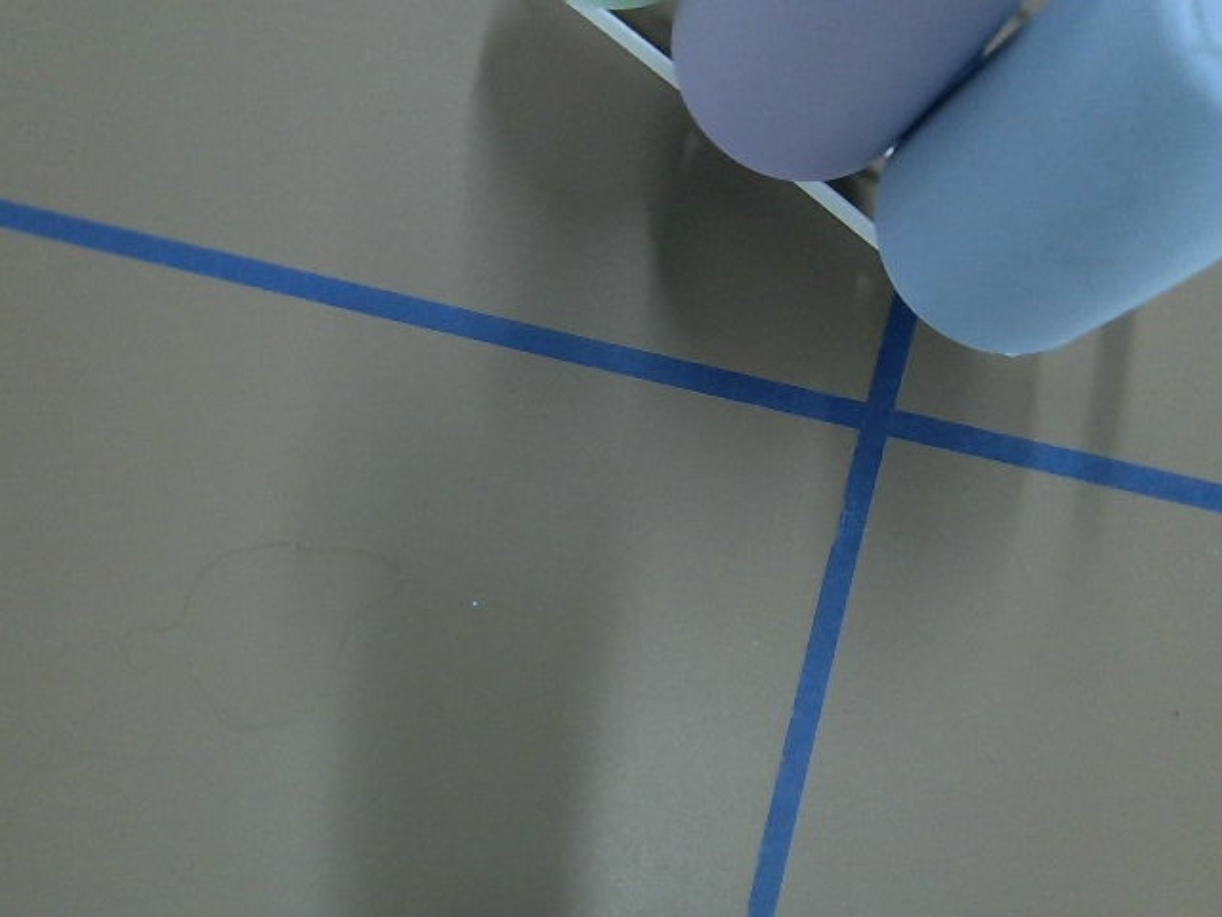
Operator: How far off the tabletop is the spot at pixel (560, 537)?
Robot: 0.000 m
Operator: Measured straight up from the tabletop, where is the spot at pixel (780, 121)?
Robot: 0.086 m
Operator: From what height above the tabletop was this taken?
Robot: 0.319 m
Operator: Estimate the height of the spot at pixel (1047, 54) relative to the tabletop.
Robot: 0.134 m
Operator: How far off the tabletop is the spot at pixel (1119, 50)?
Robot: 0.149 m
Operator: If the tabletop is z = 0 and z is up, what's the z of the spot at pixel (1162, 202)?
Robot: 0.138 m
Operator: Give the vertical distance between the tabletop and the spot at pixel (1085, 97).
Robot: 0.141 m
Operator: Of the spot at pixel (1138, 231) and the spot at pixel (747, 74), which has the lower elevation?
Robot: the spot at pixel (747, 74)
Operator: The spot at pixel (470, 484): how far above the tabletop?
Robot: 0.000 m
